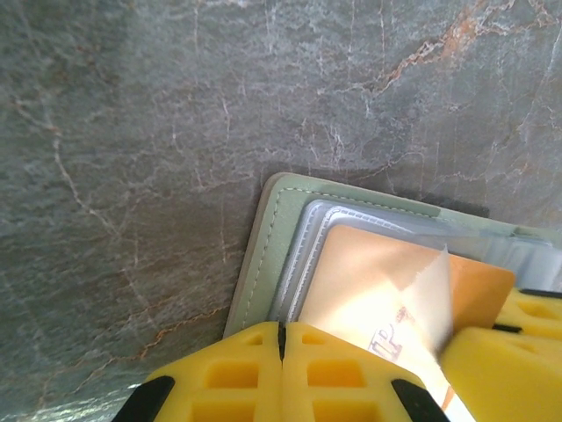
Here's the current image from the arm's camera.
From the camera's point of view, is point (122, 338) more than 180 mm away? Return JSON.
Answer: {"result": false}
Next: point (172, 185) or point (333, 258), which is closer to the camera? Return JSON.
Answer: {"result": "point (172, 185)"}
Compute the depth of point (280, 389) in camera coordinates. (Unit: mm) Roughly is fine. Return JSON.
Answer: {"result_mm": 61}
Point (207, 265) is how far from the camera, in mm? Roughly is fine. Return JSON.
Answer: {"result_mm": 81}
Depth estimate for point (227, 197), please. (Unit: mm) Roughly is fine. Return JSON.
Answer: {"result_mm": 77}
